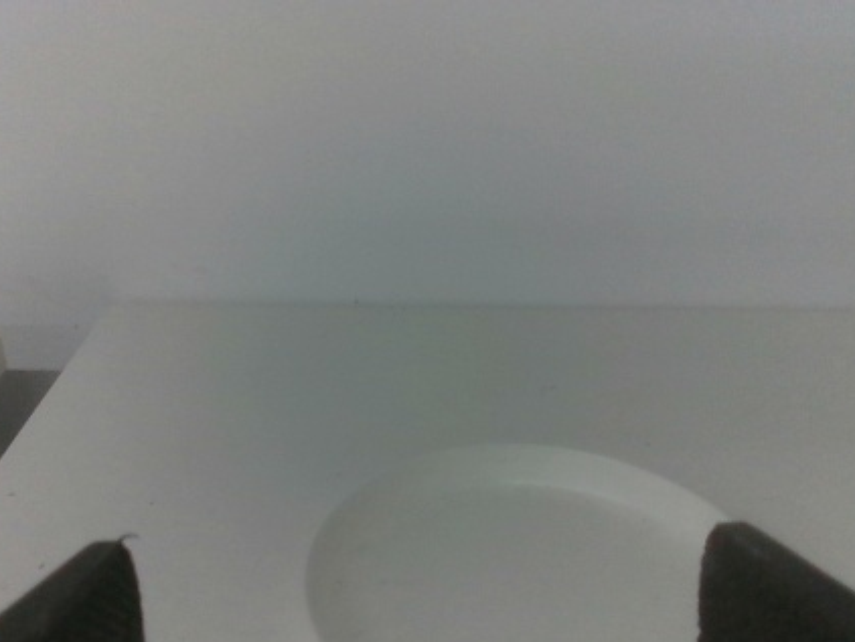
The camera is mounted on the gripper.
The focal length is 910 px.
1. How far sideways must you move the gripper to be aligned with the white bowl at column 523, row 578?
Right: 5.1cm.
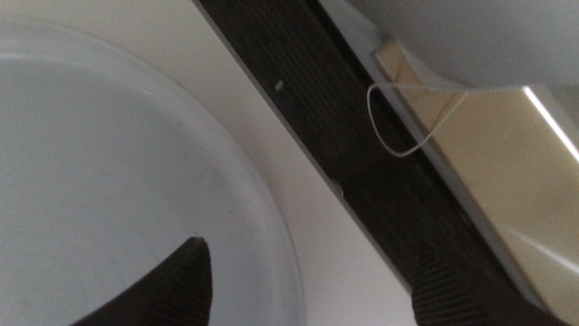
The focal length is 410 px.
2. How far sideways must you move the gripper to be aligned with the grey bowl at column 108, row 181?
Left: 6.9cm.
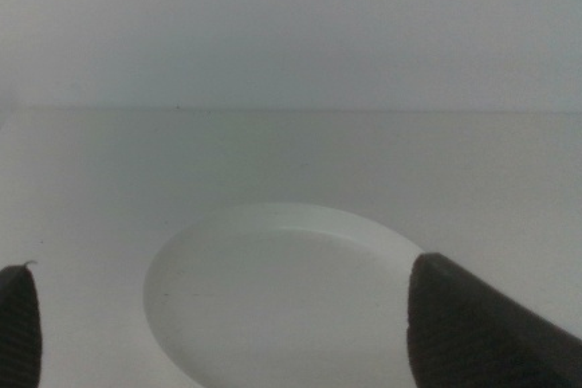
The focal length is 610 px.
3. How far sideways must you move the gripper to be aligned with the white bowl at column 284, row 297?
Right: 4.6cm.
